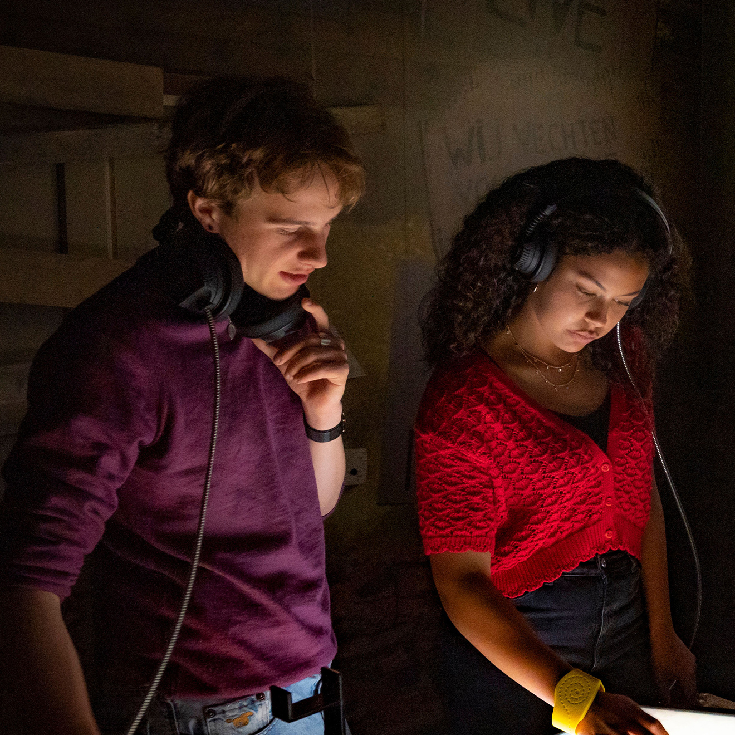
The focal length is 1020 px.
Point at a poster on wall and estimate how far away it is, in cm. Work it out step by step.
Location: (529, 131)
Endpoints: (425, 167), (652, 89)
Size in the image = sqrt((652 - 425)^2 + (167 - 89)^2) = 240 px
Physical size: about 38.2 cm
Depth = focal length * physical size / size in the image = 1020 * 38.2 / 240 = 162.3 cm
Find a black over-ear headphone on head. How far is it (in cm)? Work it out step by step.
Location: (217, 280)
Endpoints: (153, 235), (293, 332)
Size in the image = sqrt((293 - 153)^2 + (332 - 235)^2) = 170 px
Physical size: about 19.1 cm
Depth = focal length * physical size / size in the image = 1020 * 19.1 / 170 = 114.6 cm
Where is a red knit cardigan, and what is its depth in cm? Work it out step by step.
Location: (526, 475)
Endpoints: (416, 436), (645, 522)
Size in the image = sqrt((645 - 416)^2 + (522 - 436)^2) = 245 px
Physical size: about 33.8 cm
Depth = focal length * physical size / size in the image = 1020 * 33.8 / 245 = 140.7 cm
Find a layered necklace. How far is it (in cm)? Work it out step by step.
Location: (548, 367)
Endpoints: (505, 331), (574, 380)
Size in the image = sqrt((574 - 505)^2 + (380 - 331)^2) = 85 px
Physical size: about 12.3 cm
Depth = focal length * physical size / size in the image = 1020 * 12.3 / 85 = 147.6 cm
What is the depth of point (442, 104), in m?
1.53
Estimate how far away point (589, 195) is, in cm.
143.0
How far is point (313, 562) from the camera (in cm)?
127.6
